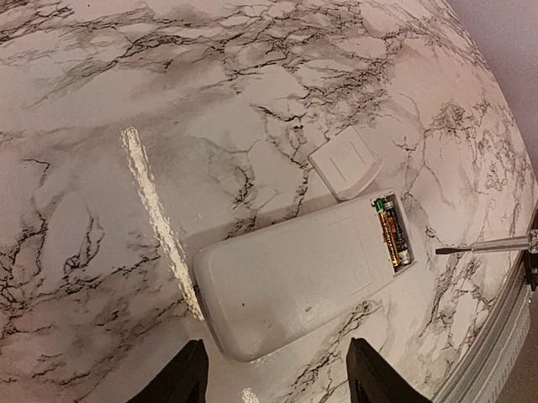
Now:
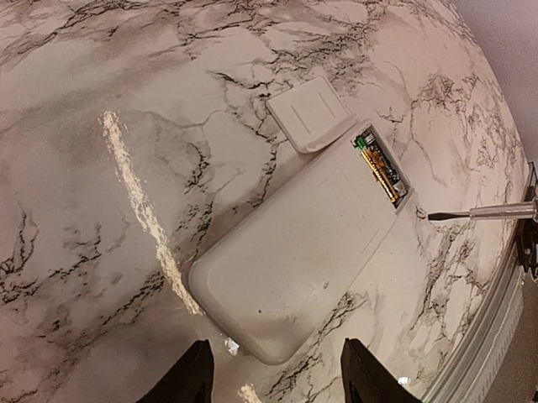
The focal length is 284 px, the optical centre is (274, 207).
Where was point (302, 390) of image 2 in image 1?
[322, 384]
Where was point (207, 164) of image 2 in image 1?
[251, 185]
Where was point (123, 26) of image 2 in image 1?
[177, 60]
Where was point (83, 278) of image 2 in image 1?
[143, 275]
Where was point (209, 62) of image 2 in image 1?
[252, 96]
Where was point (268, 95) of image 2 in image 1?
[301, 127]
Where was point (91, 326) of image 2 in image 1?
[147, 317]
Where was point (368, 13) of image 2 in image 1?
[386, 48]
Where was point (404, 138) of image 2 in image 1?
[417, 165]
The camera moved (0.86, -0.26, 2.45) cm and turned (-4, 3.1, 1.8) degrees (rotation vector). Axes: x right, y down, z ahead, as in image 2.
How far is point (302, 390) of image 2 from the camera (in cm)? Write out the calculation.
In image 1: (322, 384)
Lens distortion: too large to triangulate
Depth by eye ≈ 12.0 cm
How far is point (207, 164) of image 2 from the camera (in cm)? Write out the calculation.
In image 1: (251, 185)
Lens distortion: small
With the camera's turn undone = (251, 185) rotated by (4, -3.1, -1.8) degrees = (234, 166)
Disparity in x = 234 - 207 = 27 px
Pixels from centre = 234 - 274 = -40 px
Depth = (focal length · move right - pixels from centre · move ahead) / disparity = (284 · 0.86 - (-40) · 2.45) / 27 = (244.24 - (-98)) / 27 = 342.24 / 27 = 12.7 cm
